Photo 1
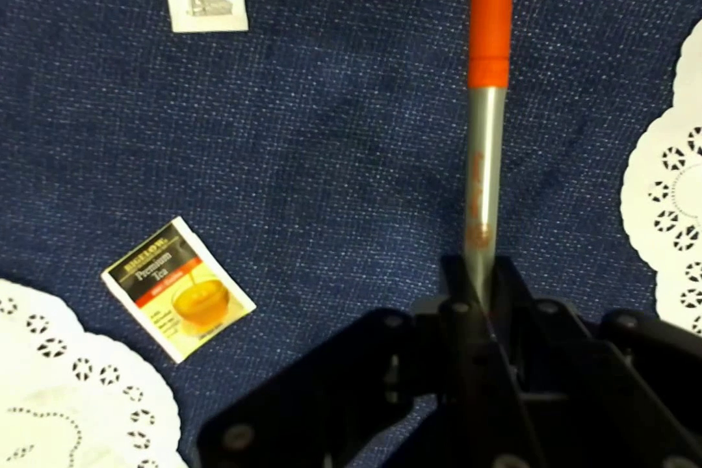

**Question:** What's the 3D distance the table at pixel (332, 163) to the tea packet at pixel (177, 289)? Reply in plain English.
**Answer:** About 10.7cm apart.

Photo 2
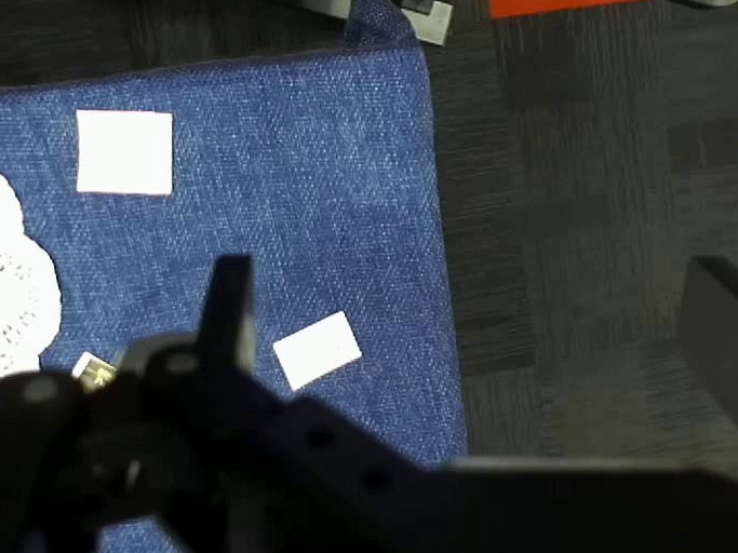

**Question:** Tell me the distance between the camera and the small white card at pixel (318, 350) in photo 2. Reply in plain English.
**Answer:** About 58.8cm from the camera.

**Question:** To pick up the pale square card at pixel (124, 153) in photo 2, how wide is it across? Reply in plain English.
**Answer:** Best guess: 6.5cm.

